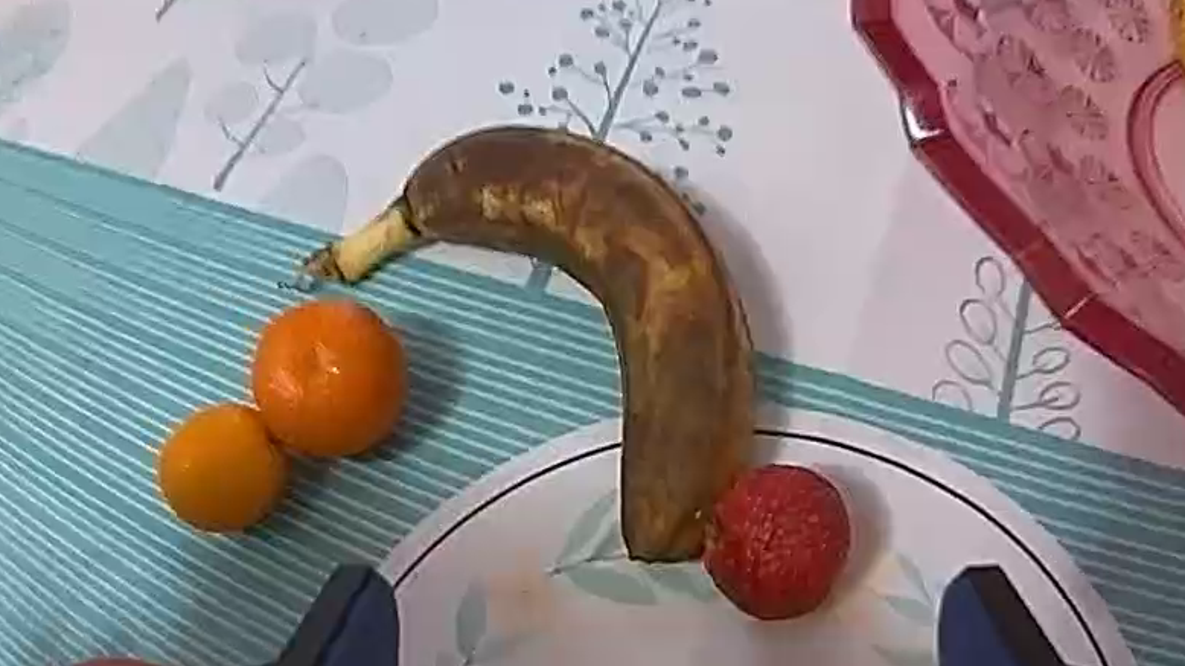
Query: is the small red fruit at (779, 537) more than 4.1 centimetres across
True or false?
Result: false
Query: Keeping the camera still, which direction would the small red fruit at (779, 537) have to move to be centred left-to-right in the image? Answer left or right.
Result: left
